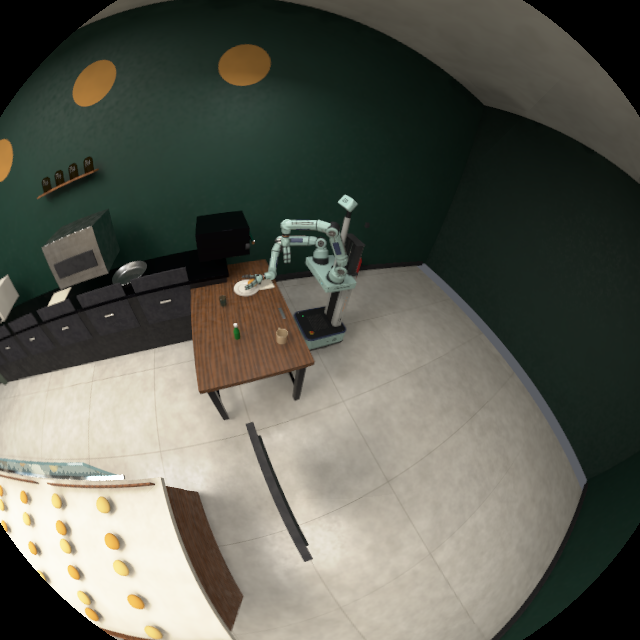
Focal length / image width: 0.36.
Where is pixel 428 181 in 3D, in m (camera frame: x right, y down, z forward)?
(1.971, -2.517, 3.295)

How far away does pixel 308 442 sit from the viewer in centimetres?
198.2

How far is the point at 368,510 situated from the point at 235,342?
1.94m

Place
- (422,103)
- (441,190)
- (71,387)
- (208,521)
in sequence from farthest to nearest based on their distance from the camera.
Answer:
(441,190) > (422,103) > (71,387) > (208,521)

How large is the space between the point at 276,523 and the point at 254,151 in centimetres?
376.9

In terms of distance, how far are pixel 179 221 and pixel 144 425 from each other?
2.37 meters

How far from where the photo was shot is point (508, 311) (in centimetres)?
331.8

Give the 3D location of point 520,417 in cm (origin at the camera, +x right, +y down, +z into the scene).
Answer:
(315.5, 153.4, 237.3)

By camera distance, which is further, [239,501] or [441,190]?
[441,190]

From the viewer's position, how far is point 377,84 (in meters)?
1.77

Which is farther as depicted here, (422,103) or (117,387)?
(422,103)

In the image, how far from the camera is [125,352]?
2.13 meters

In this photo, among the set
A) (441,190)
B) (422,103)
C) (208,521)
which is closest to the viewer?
(208,521)

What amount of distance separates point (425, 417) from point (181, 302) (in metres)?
3.02

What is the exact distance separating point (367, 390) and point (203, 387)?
1.77 m

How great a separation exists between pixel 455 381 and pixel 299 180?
344.7 centimetres

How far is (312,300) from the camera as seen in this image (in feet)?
11.20

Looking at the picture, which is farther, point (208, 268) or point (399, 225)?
point (399, 225)

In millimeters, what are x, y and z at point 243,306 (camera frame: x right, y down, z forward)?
(-704, -124, 2021)

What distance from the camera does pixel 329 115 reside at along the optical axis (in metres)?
2.01

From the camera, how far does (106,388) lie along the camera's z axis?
178.6 cm

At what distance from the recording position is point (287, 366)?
1.67 meters

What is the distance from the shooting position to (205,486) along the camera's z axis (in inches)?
58.15
